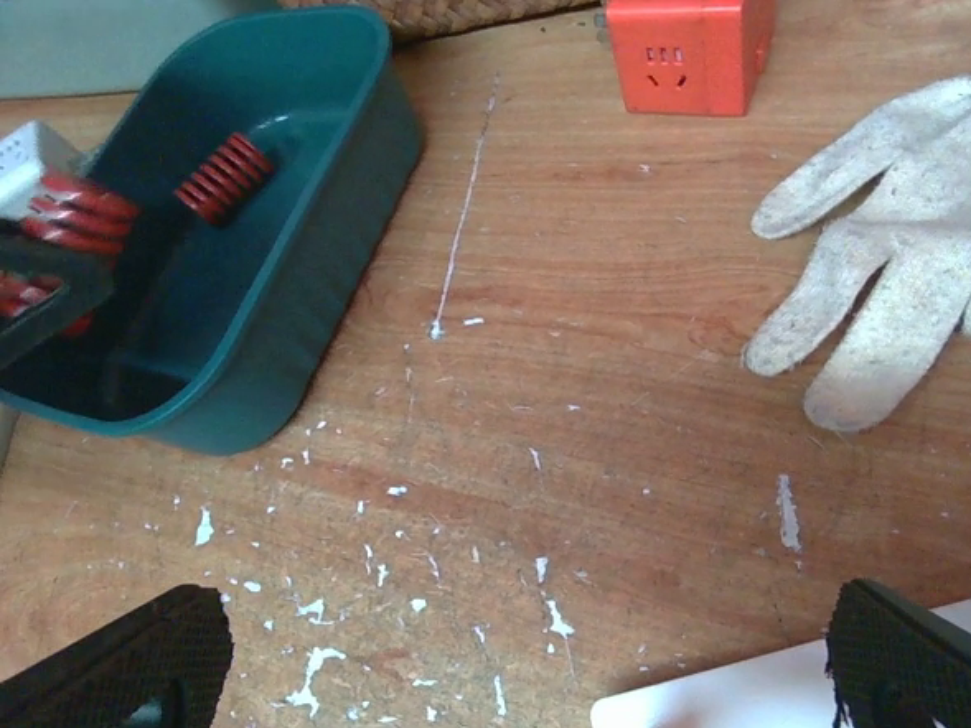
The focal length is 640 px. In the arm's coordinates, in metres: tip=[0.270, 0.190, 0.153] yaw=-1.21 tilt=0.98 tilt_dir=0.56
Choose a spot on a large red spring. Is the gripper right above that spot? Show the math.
Large red spring: at (75, 214)
Going straight down, the gripper lands at: (652, 676)
Gap right in the image ≈ -0.162 m
Gap up in the image ≈ 0.136 m
Image right, in the arm's axes = (cos(yaw), sin(yaw)) = (cos(-1.21), sin(-1.21)) = (0.353, -0.936)
Image up, in the arm's axes = (-sin(yaw), cos(yaw)) = (0.936, 0.353)
Move = gap right × image right + gap up × image up = -0.162 × (0.353, -0.936) + 0.136 × (0.936, 0.353) = (0.070, 0.200) m
New position = tip + move = (0.270, 0.190) + (0.070, 0.200) = (0.340, 0.390) m
Length of the move = √(0.070² + 0.200²) = 0.212 m
Lined up (within 0.02 m)? 0.212 ≥ 0.02, so no
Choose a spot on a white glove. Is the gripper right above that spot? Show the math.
White glove: at (953, 223)
Going straight down, the gripper lands at: (652, 676)
Gap right in the image ≈ 0.123 m
Gap up in the image ≈ 0.141 m
Image right, in the arm's axes = (cos(yaw), sin(yaw)) = (cos(-1.21), sin(-1.21)) = (0.353, -0.936)
Image up, in the arm's axes = (-sin(yaw), cos(yaw)) = (0.936, 0.353)
Move = gap right × image right + gap up × image up = 0.123 × (0.353, -0.936) + 0.141 × (0.936, 0.353) = (0.175, -0.065) m
New position = tip + move = (0.270, 0.190) + (0.175, -0.065) = (0.445, 0.125) m
Length of the move = √(0.175² + (-0.065)²) = 0.187 m
Lined up (within 0.02 m)? 0.187 ≥ 0.02, so no
